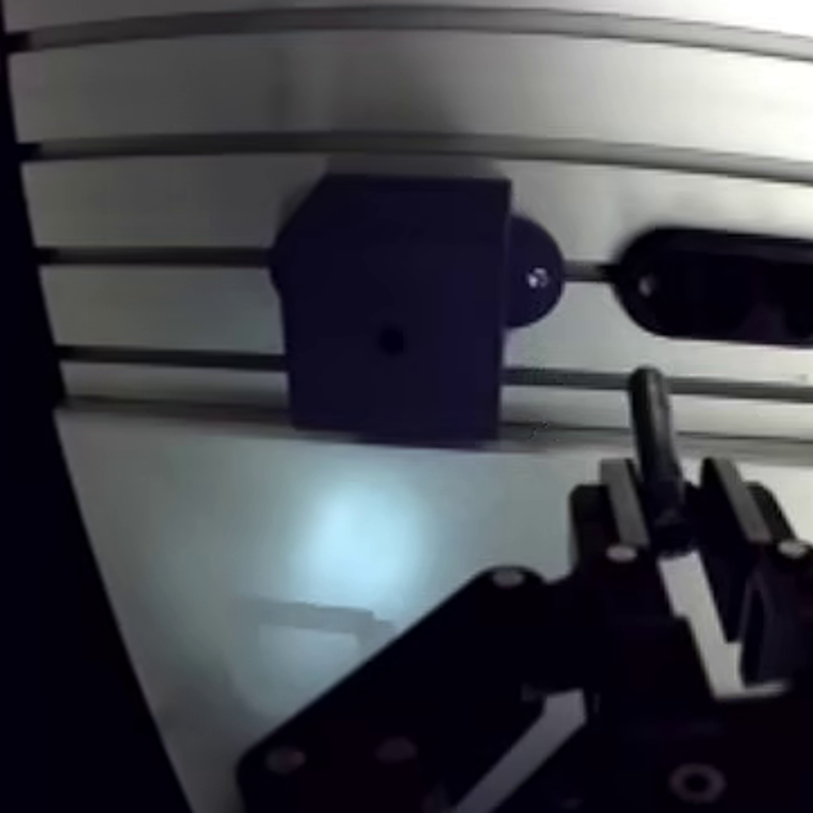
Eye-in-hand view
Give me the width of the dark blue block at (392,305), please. approx. 3.0 inches
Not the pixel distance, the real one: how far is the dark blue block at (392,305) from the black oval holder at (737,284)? approx. 5.4 inches
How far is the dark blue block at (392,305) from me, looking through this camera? approx. 11.0 inches
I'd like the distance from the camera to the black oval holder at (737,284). approx. 13.0 inches
